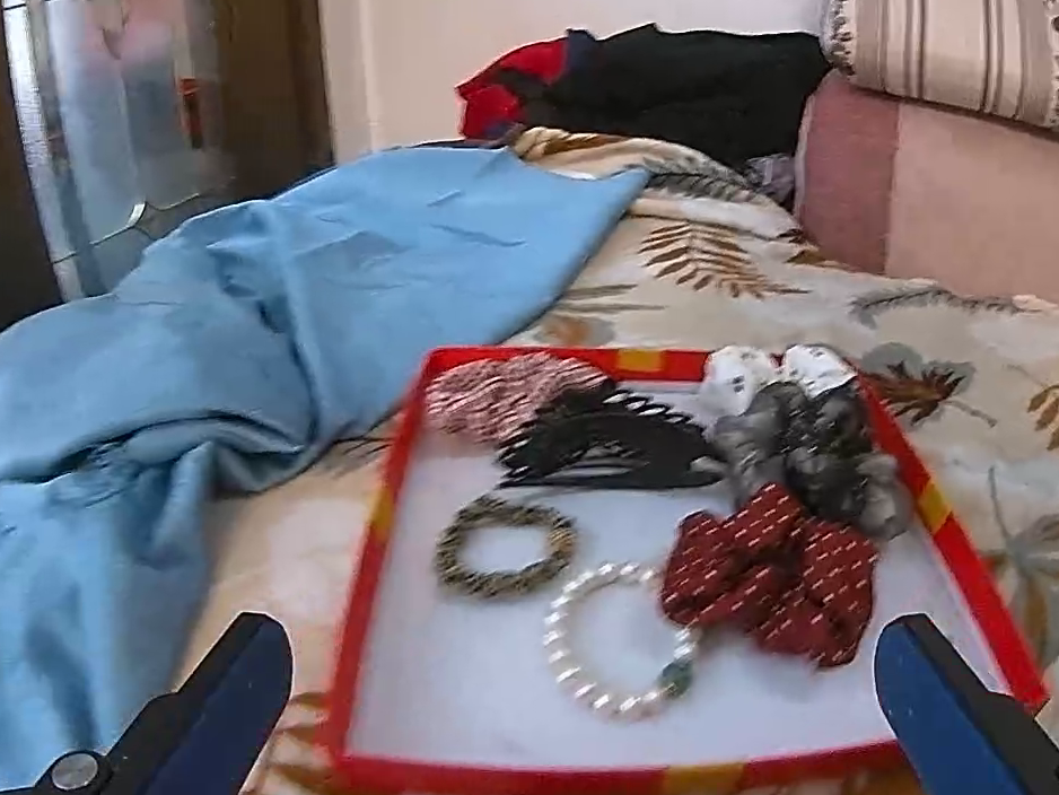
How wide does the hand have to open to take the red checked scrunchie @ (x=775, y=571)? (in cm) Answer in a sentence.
For the red checked scrunchie @ (x=775, y=571), the width is 5.9 cm.
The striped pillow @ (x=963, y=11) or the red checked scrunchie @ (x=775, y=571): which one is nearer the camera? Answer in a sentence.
Between the striped pillow @ (x=963, y=11) and the red checked scrunchie @ (x=775, y=571), the one more in the foreground is the red checked scrunchie.
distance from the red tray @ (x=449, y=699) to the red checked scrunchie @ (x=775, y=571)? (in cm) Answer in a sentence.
Taking depth into account, the red tray @ (x=449, y=699) and the red checked scrunchie @ (x=775, y=571) are 13.4 cm apart.
